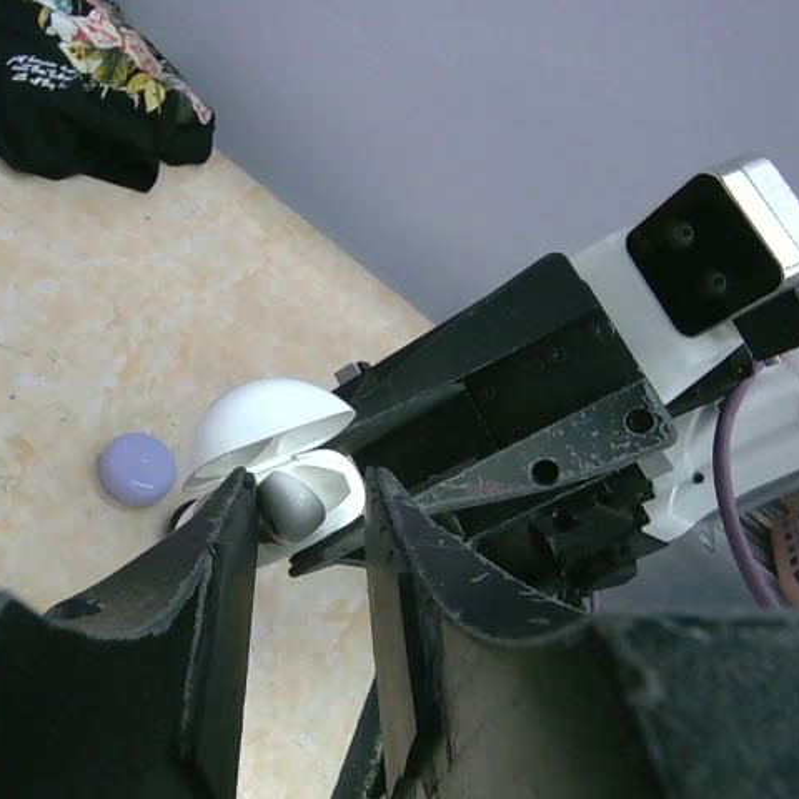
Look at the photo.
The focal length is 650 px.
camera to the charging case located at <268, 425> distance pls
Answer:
149 mm
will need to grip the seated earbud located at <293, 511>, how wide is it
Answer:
16 mm
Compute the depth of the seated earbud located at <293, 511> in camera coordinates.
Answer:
148 mm
